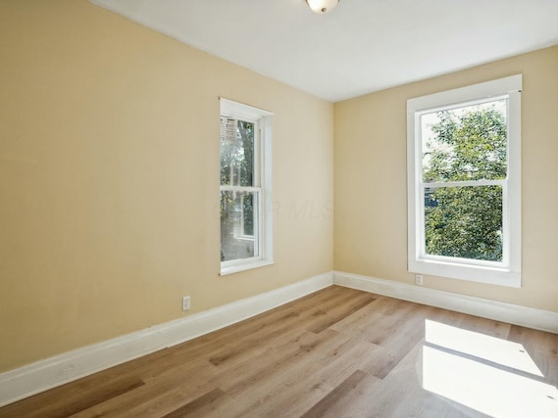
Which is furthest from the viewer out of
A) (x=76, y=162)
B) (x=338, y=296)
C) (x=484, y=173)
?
(x=338, y=296)

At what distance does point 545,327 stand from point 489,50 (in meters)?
2.63

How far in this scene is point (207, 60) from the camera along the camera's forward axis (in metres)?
2.80

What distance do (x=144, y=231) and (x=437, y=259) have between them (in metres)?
3.20

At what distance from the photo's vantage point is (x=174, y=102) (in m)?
2.56

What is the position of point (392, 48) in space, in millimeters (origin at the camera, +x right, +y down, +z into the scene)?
(1046, -1480, 2766)

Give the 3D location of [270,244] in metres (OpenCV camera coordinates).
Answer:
(-0.11, 0.41, 3.50)

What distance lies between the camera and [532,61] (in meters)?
2.86

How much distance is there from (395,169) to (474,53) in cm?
139

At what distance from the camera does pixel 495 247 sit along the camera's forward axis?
3152mm

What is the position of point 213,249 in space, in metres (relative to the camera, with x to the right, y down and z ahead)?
(-0.63, 0.39, 2.86)

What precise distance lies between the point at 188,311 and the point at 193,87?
2.03m

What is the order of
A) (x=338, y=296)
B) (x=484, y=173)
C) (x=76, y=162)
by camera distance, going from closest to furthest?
(x=76, y=162) < (x=484, y=173) < (x=338, y=296)

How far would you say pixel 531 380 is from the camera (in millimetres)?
2038

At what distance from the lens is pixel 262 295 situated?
10.9 feet

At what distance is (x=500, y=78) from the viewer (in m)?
3.01

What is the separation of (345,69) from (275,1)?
1327 millimetres

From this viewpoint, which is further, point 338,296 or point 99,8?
point 338,296

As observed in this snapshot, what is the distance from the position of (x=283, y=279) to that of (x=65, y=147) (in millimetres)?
2569

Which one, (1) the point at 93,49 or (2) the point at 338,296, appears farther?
(2) the point at 338,296

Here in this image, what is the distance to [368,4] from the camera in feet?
7.03

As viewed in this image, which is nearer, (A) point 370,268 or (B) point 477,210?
(B) point 477,210

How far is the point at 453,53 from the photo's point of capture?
2.87 meters
